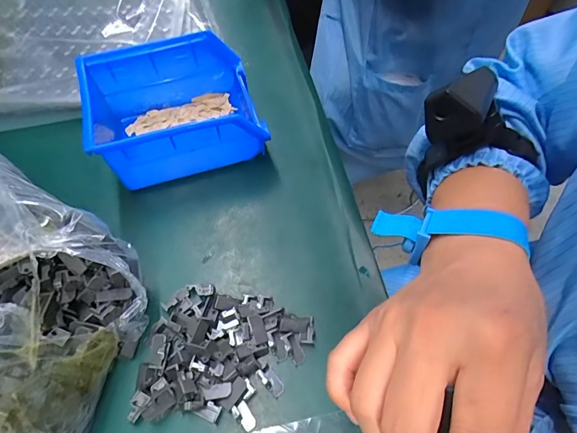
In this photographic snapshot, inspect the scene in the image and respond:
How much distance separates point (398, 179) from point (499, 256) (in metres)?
1.038

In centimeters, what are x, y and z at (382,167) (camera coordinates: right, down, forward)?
(22.5, -11.9, 93.8)

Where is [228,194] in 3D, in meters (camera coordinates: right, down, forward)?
(-0.054, -0.019, 0.352)

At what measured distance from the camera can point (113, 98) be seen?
365 millimetres

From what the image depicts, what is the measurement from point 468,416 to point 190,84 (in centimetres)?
35.0

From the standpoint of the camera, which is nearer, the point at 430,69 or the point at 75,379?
the point at 75,379

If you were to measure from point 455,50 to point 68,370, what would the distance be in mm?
665

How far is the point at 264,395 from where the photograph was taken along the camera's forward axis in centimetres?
26.6

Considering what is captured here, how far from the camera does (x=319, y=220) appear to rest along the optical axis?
335mm

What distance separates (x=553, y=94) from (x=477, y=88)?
0.046 m

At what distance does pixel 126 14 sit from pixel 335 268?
373 mm

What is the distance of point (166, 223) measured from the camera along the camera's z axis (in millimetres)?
339

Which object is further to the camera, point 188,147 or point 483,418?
point 188,147

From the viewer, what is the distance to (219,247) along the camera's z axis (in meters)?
0.324

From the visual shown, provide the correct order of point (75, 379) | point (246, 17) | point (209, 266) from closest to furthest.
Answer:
point (75, 379) < point (209, 266) < point (246, 17)

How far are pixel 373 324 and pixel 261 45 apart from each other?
387 mm

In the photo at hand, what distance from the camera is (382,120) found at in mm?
704

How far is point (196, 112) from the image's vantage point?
1.264ft

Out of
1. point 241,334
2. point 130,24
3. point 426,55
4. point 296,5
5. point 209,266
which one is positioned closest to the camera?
point 241,334

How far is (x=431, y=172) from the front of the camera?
27.6 cm

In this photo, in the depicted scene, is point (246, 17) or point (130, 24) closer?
point (130, 24)

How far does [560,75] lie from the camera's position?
0.250m

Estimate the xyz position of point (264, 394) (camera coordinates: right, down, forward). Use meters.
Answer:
(-0.017, 0.123, 0.266)
